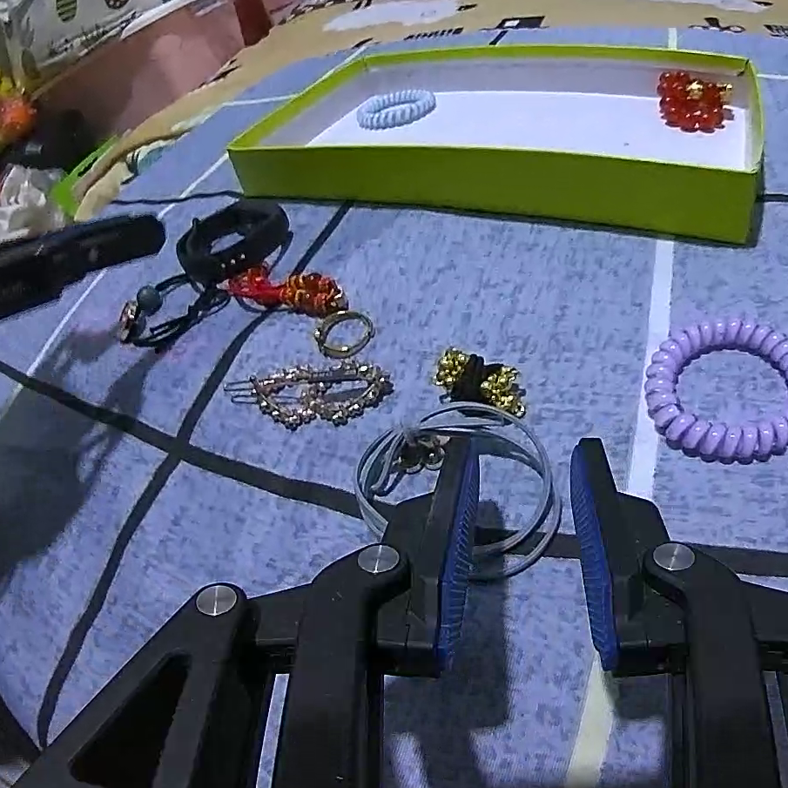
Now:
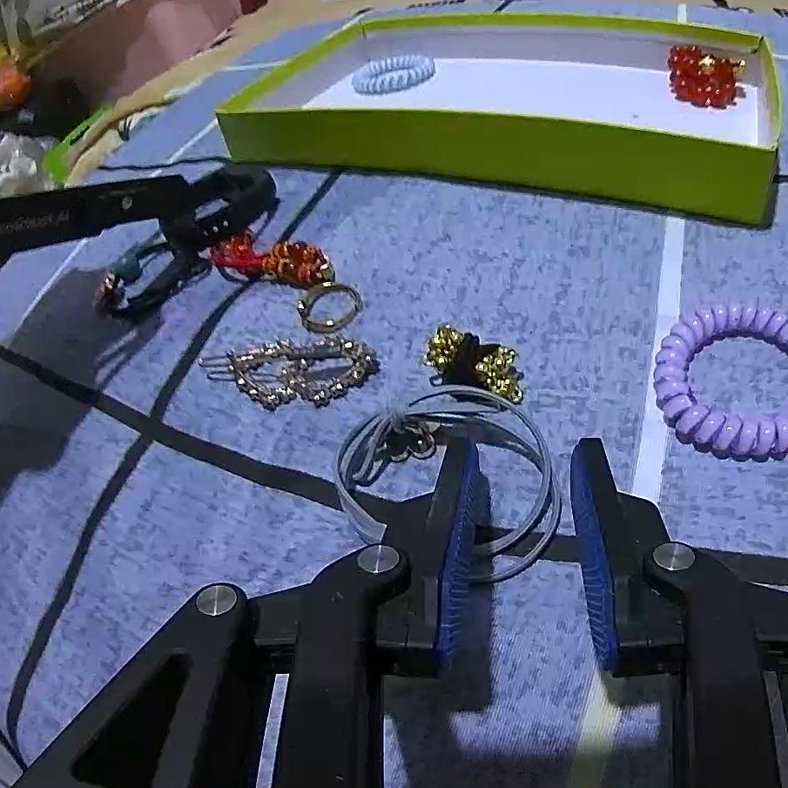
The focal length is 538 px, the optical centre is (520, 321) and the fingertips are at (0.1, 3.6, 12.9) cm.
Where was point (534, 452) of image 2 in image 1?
[536, 461]
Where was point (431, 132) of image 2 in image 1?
[433, 166]
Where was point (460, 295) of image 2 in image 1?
[465, 320]
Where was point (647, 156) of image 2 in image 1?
[637, 183]
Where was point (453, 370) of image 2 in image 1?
[460, 388]
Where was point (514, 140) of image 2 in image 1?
[511, 173]
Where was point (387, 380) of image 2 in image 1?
[400, 400]
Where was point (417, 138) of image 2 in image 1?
[421, 171]
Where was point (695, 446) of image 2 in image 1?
[684, 451]
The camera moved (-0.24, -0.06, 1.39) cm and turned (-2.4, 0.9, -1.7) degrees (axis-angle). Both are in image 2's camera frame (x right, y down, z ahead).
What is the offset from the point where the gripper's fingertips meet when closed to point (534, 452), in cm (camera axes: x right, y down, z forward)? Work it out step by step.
In image 1: (536, 461)
Lens distortion: small
Corrected for the turn = (536, 461) rotated by (2.4, -0.9, 1.7) degrees = (524, 437)
Disparity in y = 437 - 452 = -15 px
Pixels from centre = 437 - 321 = 116 px
Depth = (focal length * move down - pixels from centre * move ahead) / disparity = (538 * (-0.06) - 116 * 1.39) / (-15) = (-32.28 - 161.24) / (-15) = -193.52 / (-15) = 12.9 cm
Right of the camera = (x - centre x) * depth / focal length = (534 - 520) * 12.9 / 538 = 0.3 cm
Down from the camera = (y - centre y) * depth / focal length = (452 - 321) * 12.9 / 538 = 3.1 cm
Offset = (right, down, depth) - fingertips = (0.3, 3.1, 12.9) - (0.1, 3.6, 12.9) = (0.2, -0.5, 0.0) cm
Is that point where the fingertips would close? yes
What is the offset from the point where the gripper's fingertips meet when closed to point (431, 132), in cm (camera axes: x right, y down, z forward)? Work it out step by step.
In image 1: (433, 166)
Lens distortion: small
Corrected for the turn = (433, 166) rotated by (2.4, -0.9, 1.7) degrees = (428, 138)
Disparity in y = 138 - 132 = 6 px, too small to triangulate
Depth ~ 20.7 cm
Right of the camera ~ -3.6 cm
Down from the camera ~ -7.7 cm
Offset = (right, down, depth) - fingertips = (-3.6, -7.7, 20.7) - (0.1, 3.6, 12.9) = (-3.7, -11.3, 7.8) cm
Is that point where the fingertips would close? no
